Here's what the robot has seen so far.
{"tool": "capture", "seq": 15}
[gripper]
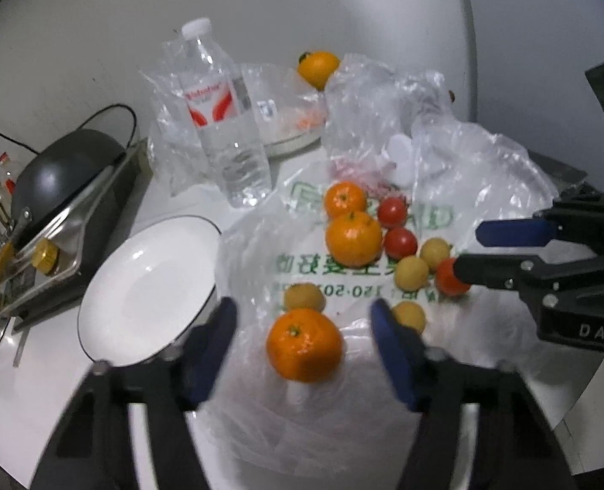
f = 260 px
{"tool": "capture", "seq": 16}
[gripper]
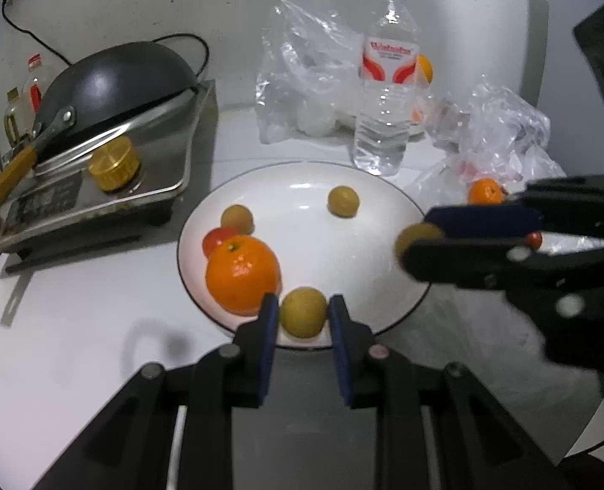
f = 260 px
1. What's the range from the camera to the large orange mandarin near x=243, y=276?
13.2 centimeters.
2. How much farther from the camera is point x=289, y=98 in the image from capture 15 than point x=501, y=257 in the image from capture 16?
28.4 centimeters.
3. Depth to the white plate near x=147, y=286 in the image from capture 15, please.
23.1 centimeters.
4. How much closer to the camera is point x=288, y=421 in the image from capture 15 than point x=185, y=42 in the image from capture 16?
25.2 centimeters.
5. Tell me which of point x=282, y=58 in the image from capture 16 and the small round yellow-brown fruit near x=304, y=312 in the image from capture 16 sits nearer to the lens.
The small round yellow-brown fruit near x=304, y=312 in the image from capture 16.
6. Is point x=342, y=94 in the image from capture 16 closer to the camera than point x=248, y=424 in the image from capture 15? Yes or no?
No.
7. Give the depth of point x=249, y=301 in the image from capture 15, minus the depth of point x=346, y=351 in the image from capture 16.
9.4 centimeters.
